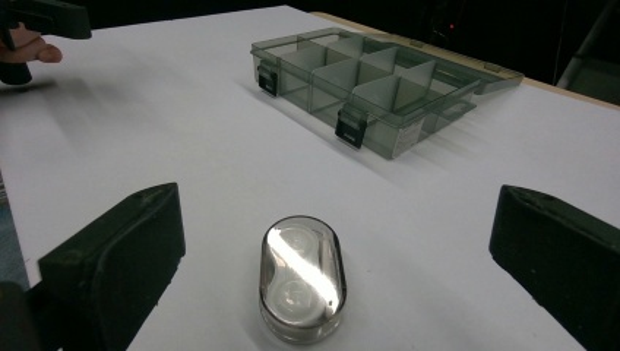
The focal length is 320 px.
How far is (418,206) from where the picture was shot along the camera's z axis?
0.218 meters

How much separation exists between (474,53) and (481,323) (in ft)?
6.259

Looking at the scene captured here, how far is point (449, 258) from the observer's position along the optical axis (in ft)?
0.609

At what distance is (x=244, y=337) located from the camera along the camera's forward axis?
146 mm

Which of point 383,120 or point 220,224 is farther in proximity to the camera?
point 383,120

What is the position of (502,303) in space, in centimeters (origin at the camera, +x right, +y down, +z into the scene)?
(10.1, 6.7, 16.5)

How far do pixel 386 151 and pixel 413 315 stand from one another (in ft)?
0.426

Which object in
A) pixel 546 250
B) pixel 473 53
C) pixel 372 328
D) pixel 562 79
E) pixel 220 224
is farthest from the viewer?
pixel 473 53

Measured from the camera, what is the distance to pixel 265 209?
0.208m

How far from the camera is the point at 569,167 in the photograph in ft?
0.862

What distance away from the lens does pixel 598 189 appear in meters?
0.242

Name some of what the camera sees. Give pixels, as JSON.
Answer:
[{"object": "small oval clear case", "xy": [303, 278]}]

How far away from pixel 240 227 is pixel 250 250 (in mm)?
19

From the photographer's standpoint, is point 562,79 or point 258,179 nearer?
point 258,179

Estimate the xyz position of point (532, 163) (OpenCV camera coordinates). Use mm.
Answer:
(188, -10, 265)

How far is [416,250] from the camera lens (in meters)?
0.189

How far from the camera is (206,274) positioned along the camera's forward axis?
0.556ft

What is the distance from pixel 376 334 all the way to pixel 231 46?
1.384 ft
